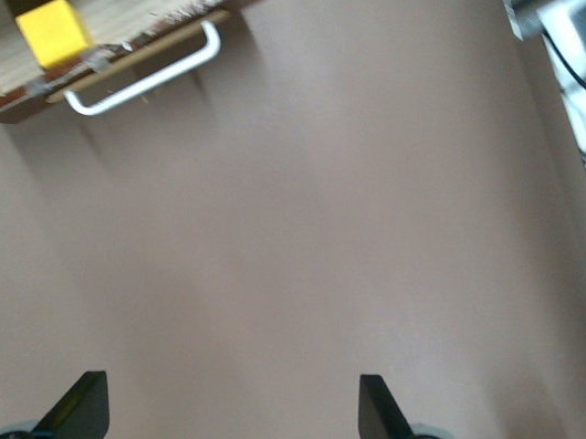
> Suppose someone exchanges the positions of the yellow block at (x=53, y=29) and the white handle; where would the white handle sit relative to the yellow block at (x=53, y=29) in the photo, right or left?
left
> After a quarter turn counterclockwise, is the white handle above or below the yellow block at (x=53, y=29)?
above
